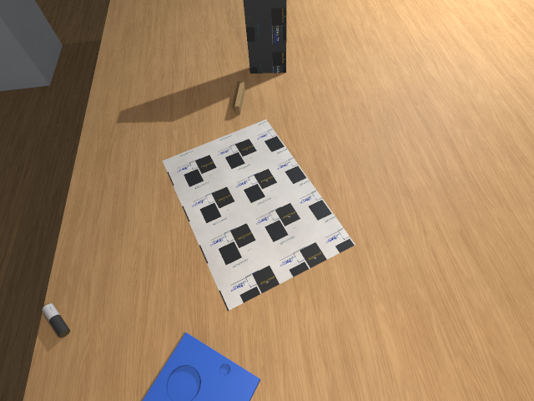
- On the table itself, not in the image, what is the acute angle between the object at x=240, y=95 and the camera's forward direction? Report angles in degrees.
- 10 deg
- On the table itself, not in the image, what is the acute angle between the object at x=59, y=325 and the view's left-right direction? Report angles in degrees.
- 44 deg
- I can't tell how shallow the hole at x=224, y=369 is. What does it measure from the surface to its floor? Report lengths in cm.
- 0.4 centimetres
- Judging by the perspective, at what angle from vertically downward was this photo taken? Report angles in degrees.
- 32 deg
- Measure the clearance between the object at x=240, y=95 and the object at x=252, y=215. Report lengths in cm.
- 3.6 centimetres
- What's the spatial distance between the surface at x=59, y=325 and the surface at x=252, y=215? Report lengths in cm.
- 30.3 centimetres
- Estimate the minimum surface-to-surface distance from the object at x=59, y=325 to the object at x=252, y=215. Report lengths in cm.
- 19.8 centimetres
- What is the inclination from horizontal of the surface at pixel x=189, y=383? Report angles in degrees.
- 0 deg
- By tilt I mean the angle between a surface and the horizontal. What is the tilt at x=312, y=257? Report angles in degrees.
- 0 deg
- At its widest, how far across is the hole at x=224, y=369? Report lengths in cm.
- 1.3 centimetres
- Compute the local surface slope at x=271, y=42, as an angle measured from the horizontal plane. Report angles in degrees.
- 90 deg
